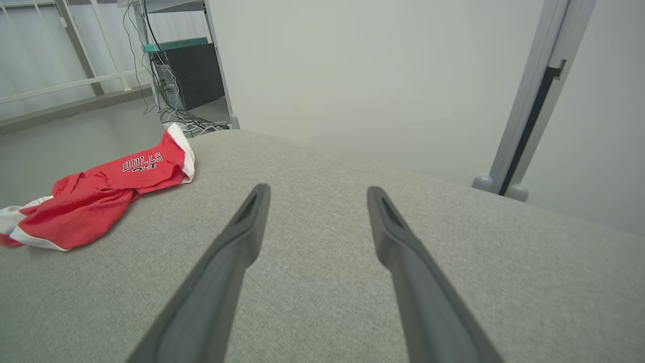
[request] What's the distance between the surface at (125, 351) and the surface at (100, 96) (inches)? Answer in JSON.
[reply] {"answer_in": 106.8}
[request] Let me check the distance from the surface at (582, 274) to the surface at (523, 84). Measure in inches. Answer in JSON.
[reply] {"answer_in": 15.6}
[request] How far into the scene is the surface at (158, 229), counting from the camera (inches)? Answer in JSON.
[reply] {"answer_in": 11.2}
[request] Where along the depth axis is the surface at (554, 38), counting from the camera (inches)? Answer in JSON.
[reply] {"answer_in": 16.0}
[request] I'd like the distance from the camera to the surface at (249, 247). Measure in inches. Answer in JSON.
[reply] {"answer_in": 3.2}
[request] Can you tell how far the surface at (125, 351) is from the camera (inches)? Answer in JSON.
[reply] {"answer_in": 7.1}
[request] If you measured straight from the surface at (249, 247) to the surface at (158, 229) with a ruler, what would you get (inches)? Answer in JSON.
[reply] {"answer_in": 10.4}
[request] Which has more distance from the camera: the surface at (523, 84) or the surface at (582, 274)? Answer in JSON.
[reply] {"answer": "surface at (523, 84)"}
